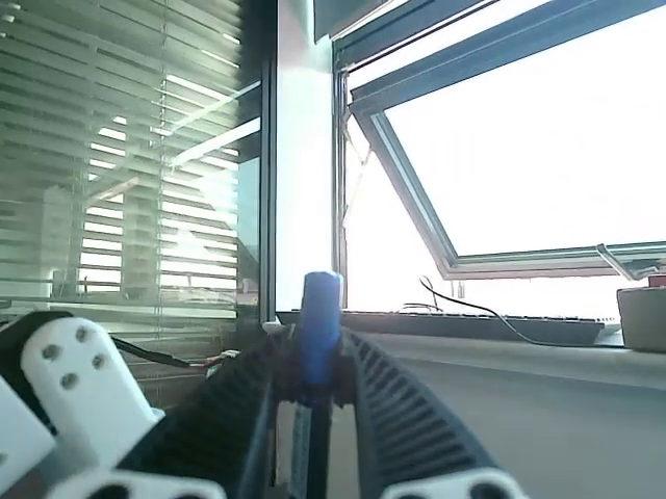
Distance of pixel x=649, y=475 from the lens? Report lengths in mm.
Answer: About 424 mm.
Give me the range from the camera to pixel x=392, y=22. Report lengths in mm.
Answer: About 809 mm.
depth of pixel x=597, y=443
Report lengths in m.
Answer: About 0.457 m.
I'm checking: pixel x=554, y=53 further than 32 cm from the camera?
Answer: Yes.
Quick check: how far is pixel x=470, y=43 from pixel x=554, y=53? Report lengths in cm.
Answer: About 12.6 cm.
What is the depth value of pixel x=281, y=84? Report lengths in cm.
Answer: About 82.4 cm.
